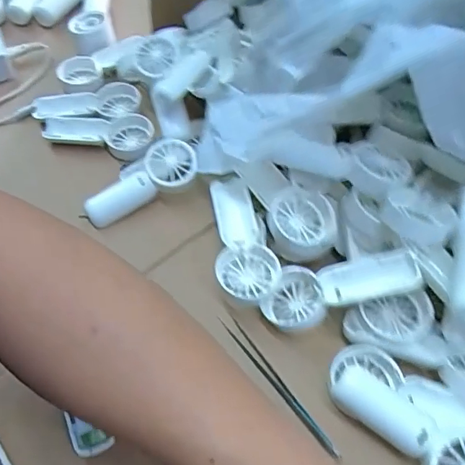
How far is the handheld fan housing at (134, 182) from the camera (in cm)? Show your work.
Edge pixels: (95, 228), (192, 146)
Physical size ≈ 11.5 cm
Apparent size = √((192 − 95)² + (228 − 146)²) = 127 px
Focal length ≈ 480 px
Depth = focal length × physical size / apparent size = 480 × 11.5 / 127 = 43.5 cm
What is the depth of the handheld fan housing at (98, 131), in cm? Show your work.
Edge pixels: (41, 133), (154, 128)
Physical size ≈ 11.4 cm
Apparent size = √((154 − 41)² + (133 − 128)²) = 113 px
Depth = focal length × physical size / apparent size = 480 × 11.4 / 113 = 48.4 cm
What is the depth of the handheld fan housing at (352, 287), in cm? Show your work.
Edge pixels: (261, 311), (413, 257)
Physical size ≈ 11.8 cm
Apparent size = √((413 − 261)² + (311 − 257)²) = 161 px
Depth = focal length × physical size / apparent size = 480 × 11.8 / 161 = 35.2 cm
